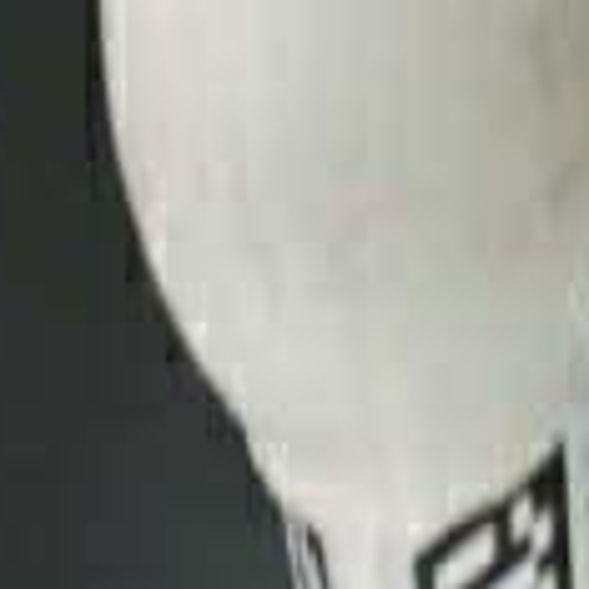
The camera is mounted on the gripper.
Between point (2, 349) and point (470, 551), the lens is nearest to point (470, 551).
The z-distance from the camera to point (364, 536) is 85 millimeters.
Measured from the camera, point (566, 324) is 77 millimeters away.
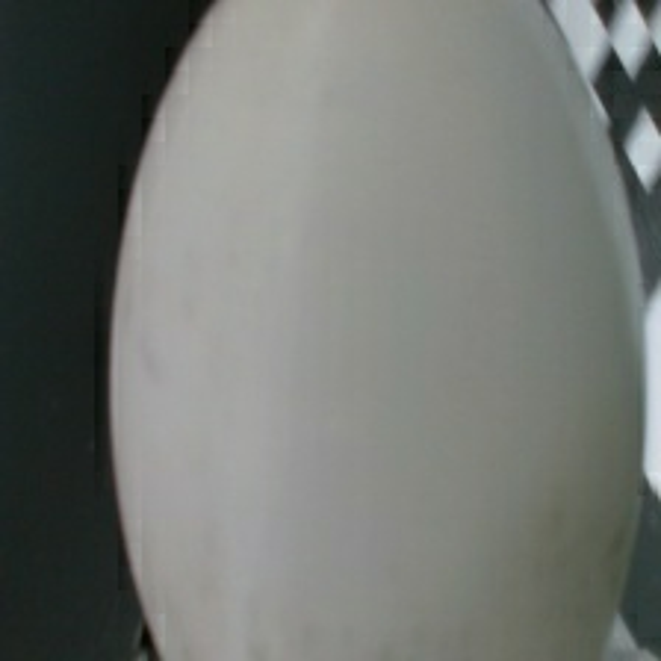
The z-distance from the camera to point (87, 219) is 101 millimeters.
Measured from the camera, point (25, 532) is 111 millimeters away.
